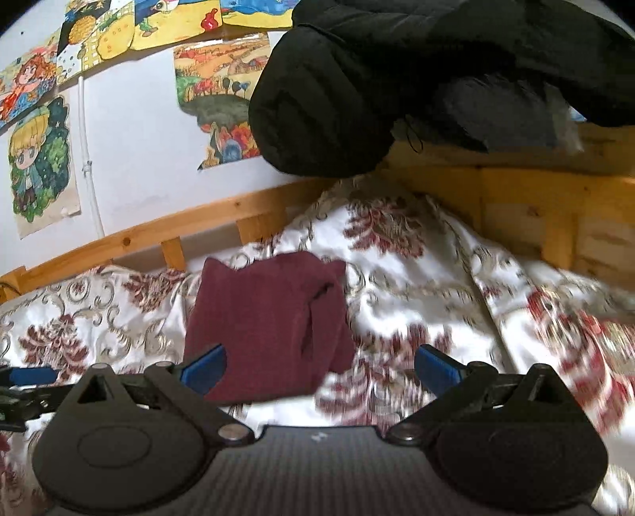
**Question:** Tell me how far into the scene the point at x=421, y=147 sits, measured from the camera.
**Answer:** 47.0 cm

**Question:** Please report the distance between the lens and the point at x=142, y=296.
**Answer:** 56.9 cm

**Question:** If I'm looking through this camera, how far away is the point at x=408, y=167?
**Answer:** 59.6 cm

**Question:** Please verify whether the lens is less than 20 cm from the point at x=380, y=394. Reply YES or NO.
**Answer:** NO

